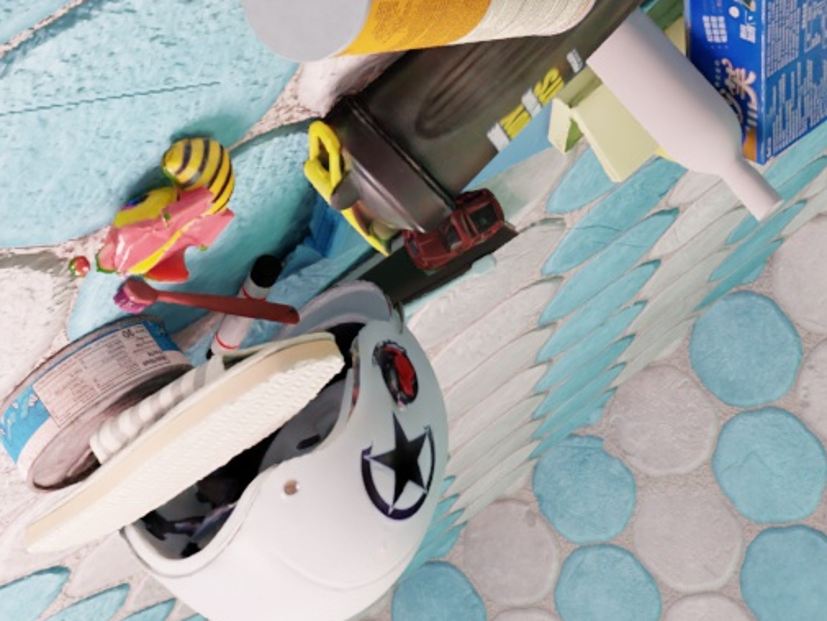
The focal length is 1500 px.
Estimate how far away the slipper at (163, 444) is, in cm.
96.5
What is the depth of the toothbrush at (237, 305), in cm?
98.2
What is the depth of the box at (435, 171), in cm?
106.7
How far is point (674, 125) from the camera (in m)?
0.980
